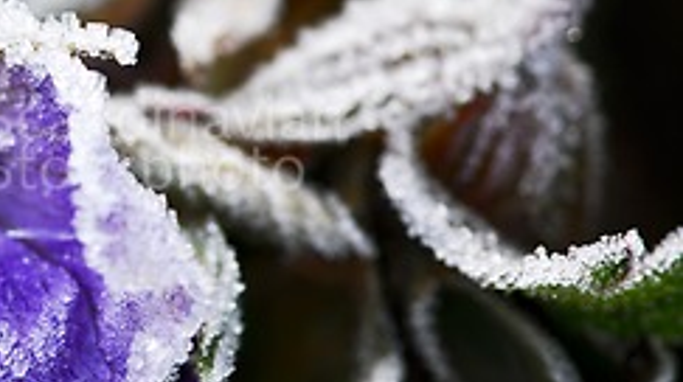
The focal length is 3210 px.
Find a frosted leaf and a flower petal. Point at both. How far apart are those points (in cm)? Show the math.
Frosted leaf: at (369, 66), depth: about 14.1 cm
Flower petal: at (32, 296), depth: about 12.9 cm
Difference in the image plane: about 1.8 cm
Depth difference = 14.1 - 12.9 = 1.2 cm
Straight-line distance = sqrt(difference in the image plane^2 + depth difference^2) = sqrt(1.8^2 + 1.2^2) = 2.2 cm
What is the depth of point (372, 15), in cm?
14.2
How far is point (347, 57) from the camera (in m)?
0.142
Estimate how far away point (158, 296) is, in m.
0.127
